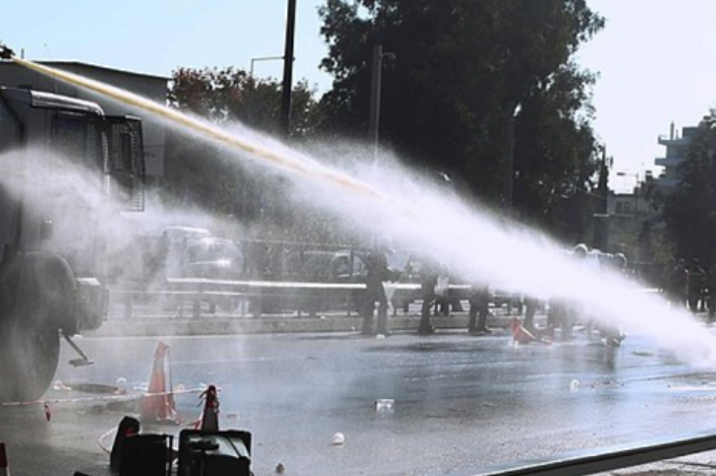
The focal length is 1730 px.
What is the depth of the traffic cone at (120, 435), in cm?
1171.1
